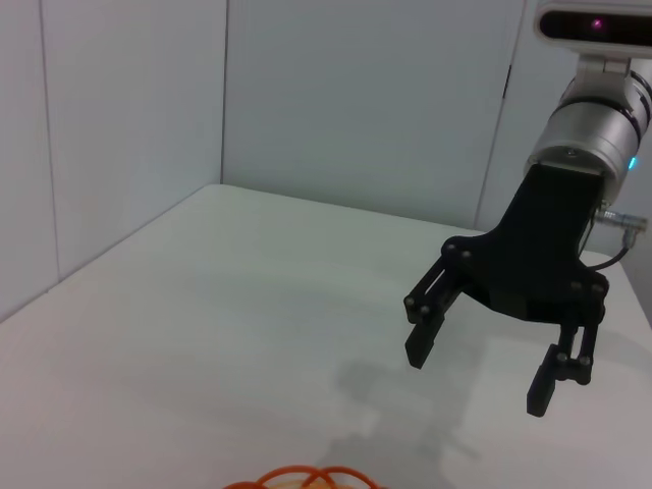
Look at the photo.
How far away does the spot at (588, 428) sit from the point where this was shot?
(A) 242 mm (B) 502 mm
(B) 502 mm

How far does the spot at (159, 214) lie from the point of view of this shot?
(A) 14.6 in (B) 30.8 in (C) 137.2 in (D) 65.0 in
(B) 30.8 in

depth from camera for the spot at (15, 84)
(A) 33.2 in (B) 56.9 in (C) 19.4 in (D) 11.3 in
(C) 19.4 in

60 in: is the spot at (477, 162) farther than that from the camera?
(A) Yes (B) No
(B) No

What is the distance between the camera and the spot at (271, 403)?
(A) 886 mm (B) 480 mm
(B) 480 mm

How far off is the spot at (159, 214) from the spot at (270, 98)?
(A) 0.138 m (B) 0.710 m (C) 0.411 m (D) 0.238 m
(D) 0.238 m

